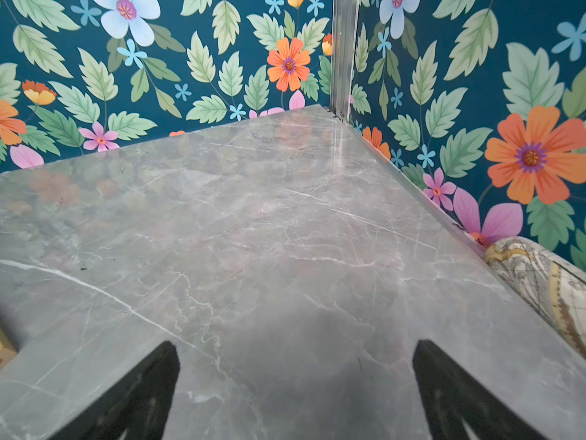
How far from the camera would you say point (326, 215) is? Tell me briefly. The distance from the camera to point (326, 215) is 29.9 centimetres.
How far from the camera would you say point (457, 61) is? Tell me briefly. The distance from the camera to point (457, 61) is 28.7 centimetres.
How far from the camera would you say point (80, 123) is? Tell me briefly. The distance from the camera to point (80, 123) is 40.7 centimetres.
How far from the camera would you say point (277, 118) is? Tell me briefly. The distance from the camera to point (277, 118) is 49.3 centimetres.
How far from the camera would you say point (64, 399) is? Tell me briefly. The distance from the camera to point (64, 399) is 17.7 centimetres.
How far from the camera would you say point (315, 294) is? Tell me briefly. The distance from the camera to point (315, 294) is 22.8 centimetres.
